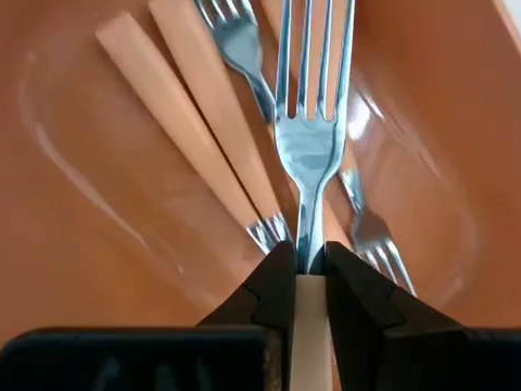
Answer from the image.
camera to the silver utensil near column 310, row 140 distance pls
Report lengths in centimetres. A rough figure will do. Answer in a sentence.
The distance from the camera to the silver utensil near column 310, row 140 is 11 centimetres.
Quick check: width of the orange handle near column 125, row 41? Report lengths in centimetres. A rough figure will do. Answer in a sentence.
The true width of the orange handle near column 125, row 41 is 2 centimetres.
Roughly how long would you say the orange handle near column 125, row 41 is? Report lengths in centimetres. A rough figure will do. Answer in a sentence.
Along its longest axis, the orange handle near column 125, row 41 measures 11 centimetres.
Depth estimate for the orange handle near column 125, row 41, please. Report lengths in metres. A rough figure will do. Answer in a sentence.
The orange handle near column 125, row 41 sits 0.15 metres from the camera.
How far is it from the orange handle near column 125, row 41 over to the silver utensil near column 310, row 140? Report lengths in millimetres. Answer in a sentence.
The direct distance between the orange handle near column 125, row 41 and the silver utensil near column 310, row 140 works out to 101 millimetres.
